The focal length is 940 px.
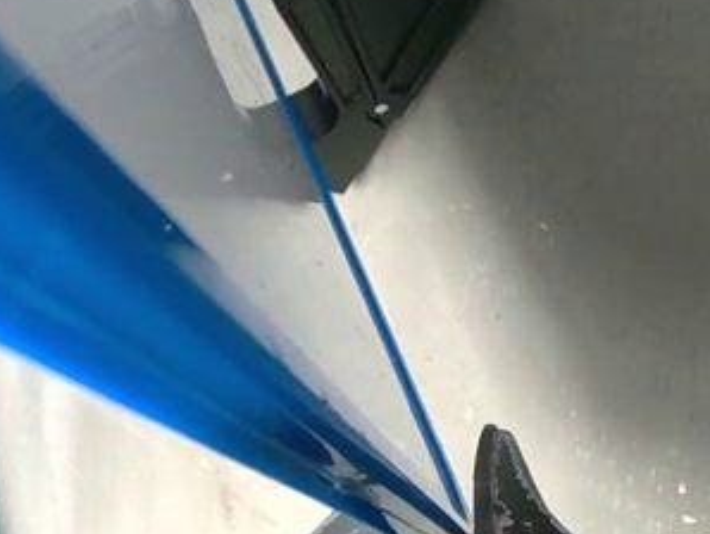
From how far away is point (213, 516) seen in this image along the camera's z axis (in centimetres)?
31.1

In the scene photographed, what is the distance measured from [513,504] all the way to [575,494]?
5.8 centimetres

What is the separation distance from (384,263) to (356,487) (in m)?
0.120

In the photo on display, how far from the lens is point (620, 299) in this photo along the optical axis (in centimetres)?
15.4

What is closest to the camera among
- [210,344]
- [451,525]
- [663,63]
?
[210,344]

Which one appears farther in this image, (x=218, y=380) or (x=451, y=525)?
(x=451, y=525)

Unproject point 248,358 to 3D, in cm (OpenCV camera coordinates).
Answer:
(-0.8, 0.7, 7.4)

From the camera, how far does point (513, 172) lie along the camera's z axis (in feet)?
0.564

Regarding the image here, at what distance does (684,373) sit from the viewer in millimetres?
144

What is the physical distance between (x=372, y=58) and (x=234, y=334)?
115mm

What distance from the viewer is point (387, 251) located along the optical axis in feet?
0.683

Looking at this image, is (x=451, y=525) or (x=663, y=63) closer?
(x=451, y=525)

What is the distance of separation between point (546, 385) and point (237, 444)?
0.104 m

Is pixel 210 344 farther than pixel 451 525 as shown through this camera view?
No

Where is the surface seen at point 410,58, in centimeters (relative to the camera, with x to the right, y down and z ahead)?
(1.1, -3.9, 17.9)

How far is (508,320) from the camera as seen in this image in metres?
0.177

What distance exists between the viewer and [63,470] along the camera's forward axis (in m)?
0.450

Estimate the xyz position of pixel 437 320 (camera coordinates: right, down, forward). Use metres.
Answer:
(0.018, 0.011, 0.196)

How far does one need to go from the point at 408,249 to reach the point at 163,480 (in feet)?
0.595

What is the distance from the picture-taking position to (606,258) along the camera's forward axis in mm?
155

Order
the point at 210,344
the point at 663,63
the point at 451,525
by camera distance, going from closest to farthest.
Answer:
the point at 210,344
the point at 451,525
the point at 663,63

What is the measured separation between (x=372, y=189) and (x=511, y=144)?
1.83 inches

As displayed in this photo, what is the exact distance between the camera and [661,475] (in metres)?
0.150
